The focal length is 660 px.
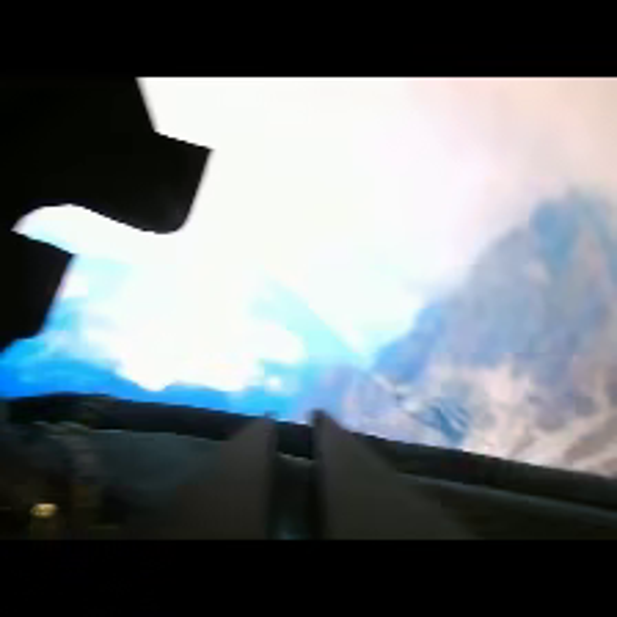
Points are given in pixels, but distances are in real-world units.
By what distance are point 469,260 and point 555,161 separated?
10.9 centimetres

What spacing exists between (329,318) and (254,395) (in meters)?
0.077

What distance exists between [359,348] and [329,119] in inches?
7.02

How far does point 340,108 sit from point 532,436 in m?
0.283

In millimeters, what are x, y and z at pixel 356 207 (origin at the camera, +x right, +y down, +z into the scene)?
(51, -83, 496)

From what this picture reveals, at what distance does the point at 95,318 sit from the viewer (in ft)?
1.522

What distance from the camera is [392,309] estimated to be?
1.582 ft

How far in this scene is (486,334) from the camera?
484 millimetres

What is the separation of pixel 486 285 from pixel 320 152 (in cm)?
15.9

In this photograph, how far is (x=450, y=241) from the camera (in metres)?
0.496

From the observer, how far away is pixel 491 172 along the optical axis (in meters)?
0.509

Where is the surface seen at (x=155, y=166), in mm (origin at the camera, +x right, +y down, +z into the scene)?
(-90, -104, 452)

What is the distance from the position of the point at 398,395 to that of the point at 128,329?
0.196 m

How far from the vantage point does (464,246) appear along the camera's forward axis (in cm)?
49.6

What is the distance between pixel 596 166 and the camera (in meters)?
0.515

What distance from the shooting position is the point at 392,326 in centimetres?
48.0

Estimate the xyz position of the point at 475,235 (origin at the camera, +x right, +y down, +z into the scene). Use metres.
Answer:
(0.141, -0.063, 0.498)

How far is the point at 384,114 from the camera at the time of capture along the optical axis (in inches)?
20.15
